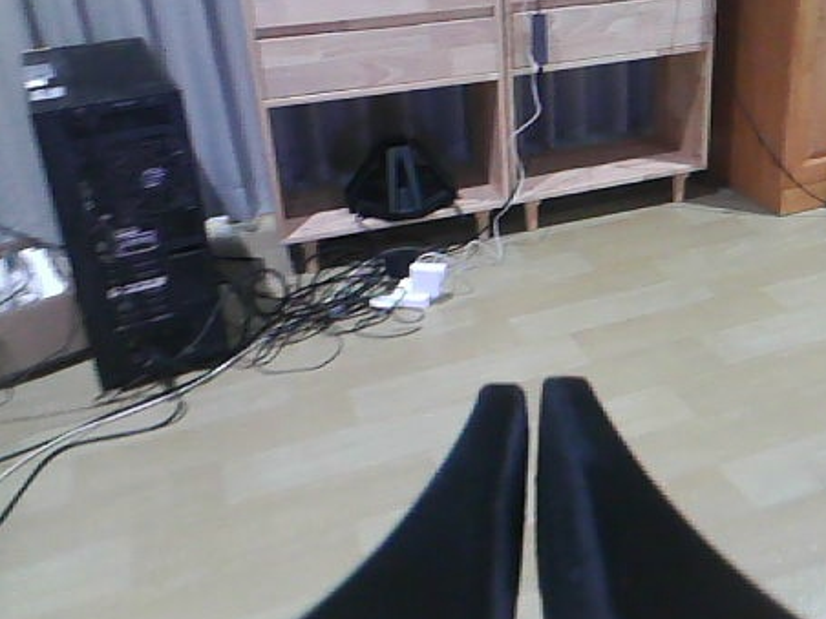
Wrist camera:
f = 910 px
Operator: If the camera were level and pointing due north, would the black computer tower be toward the east or west? Return JSON.
Robot: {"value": "west"}
Operator: To lose sight of the black computer tower as quickly as possible by panning, which way should the camera go, left or right? Return JSON.
Robot: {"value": "right"}
